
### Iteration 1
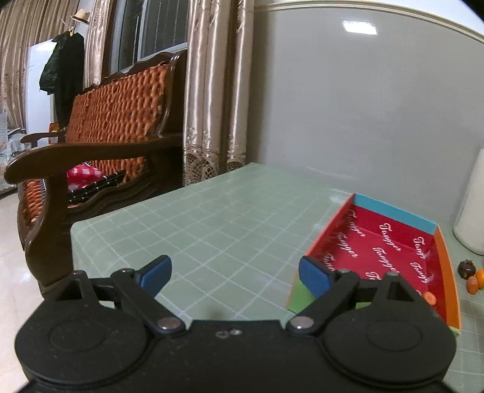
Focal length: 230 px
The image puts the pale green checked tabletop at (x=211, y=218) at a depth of three hundred forty-seven millimetres.
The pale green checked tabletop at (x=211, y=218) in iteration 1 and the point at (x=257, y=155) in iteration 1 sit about four hundred twenty-two millimetres from each other.

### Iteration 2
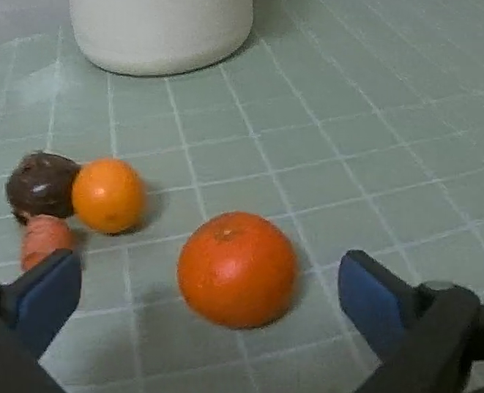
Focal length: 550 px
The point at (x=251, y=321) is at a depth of one hundred eighty-four millimetres.
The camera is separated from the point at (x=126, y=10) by three hundred eight millimetres.
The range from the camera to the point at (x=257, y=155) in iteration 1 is seven hundred fifteen millimetres.
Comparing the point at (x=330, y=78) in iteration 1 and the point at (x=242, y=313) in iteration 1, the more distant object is the point at (x=330, y=78) in iteration 1.
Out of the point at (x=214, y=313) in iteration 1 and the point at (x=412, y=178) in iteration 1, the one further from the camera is the point at (x=412, y=178) in iteration 1.
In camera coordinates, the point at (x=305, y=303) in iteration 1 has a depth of one hundred seventy-four millimetres.
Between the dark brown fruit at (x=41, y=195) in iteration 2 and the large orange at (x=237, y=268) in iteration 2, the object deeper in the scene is the dark brown fruit.
